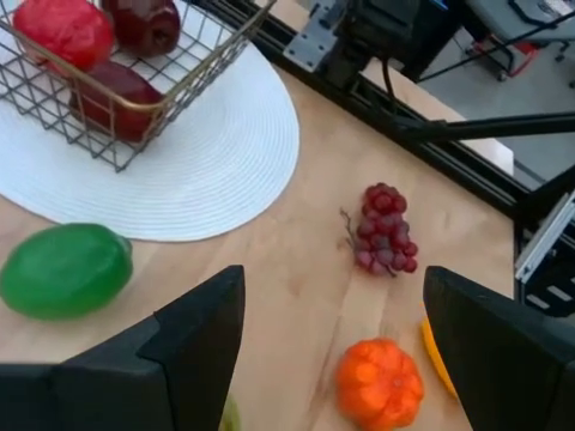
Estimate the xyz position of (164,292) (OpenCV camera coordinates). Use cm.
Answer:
(-10.7, 6.8, 34.1)

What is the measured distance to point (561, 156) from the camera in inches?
106.75

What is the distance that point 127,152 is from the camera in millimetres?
393

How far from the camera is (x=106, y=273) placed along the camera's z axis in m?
0.28

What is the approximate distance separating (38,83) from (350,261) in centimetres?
37.2

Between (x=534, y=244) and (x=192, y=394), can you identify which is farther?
(x=534, y=244)

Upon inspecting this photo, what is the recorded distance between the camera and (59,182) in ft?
1.15

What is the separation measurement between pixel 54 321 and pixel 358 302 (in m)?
0.28

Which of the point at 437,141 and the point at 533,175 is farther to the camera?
the point at 533,175

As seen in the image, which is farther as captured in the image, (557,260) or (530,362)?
(557,260)

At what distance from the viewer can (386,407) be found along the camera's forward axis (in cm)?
30.9

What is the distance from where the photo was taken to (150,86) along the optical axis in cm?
37.4

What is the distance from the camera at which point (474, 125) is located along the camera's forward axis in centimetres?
52.4

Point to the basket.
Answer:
[91, 89]

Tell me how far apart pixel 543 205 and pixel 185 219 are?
519mm

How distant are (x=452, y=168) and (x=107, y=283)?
19.67 inches

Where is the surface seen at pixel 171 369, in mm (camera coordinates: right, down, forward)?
(-18, 24, 61)

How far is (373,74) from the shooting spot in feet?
2.04
